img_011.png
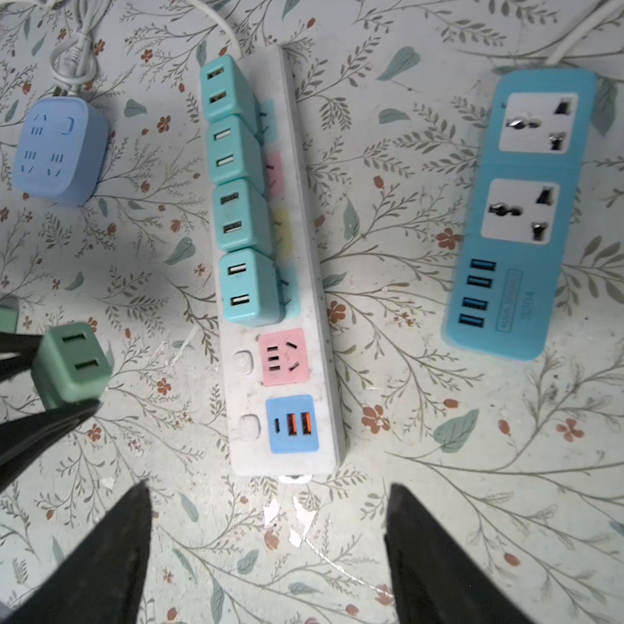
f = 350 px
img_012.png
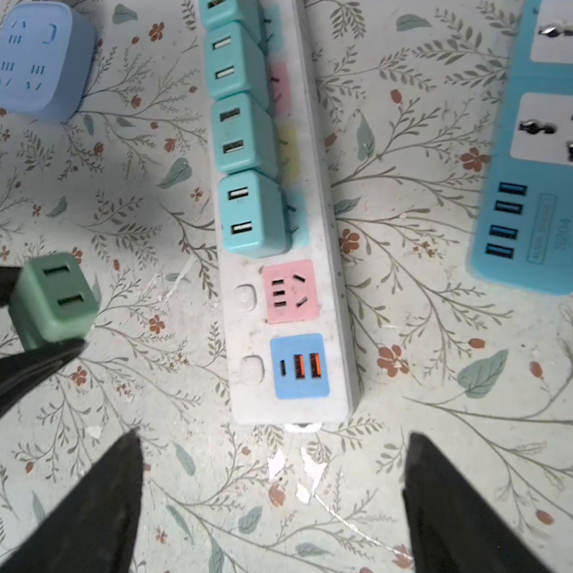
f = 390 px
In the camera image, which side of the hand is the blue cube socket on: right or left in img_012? left
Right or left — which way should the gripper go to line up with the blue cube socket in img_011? left
